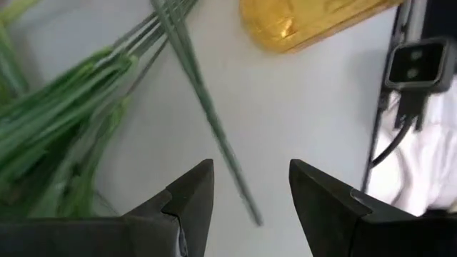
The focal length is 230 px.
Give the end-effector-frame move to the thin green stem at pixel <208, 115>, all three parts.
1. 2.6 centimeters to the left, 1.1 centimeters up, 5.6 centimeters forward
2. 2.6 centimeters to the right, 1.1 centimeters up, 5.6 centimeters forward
1
